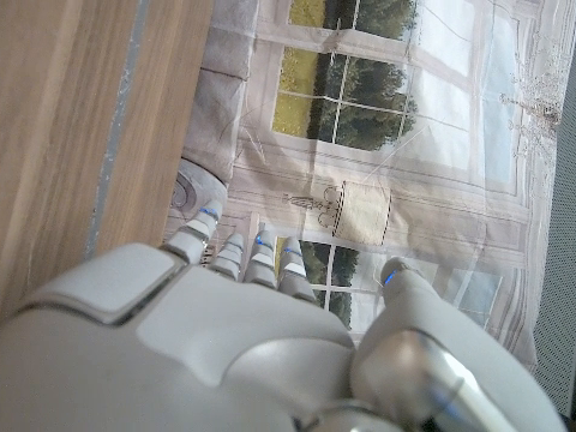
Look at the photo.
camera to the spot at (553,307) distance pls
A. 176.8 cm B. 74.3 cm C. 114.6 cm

C

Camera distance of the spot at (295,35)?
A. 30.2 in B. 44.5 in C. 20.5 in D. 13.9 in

C

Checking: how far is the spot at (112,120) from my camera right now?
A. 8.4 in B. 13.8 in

A

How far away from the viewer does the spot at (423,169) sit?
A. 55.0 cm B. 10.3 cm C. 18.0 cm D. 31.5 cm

A

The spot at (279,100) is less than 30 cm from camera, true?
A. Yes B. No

B

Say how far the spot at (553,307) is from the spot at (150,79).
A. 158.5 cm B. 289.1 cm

A

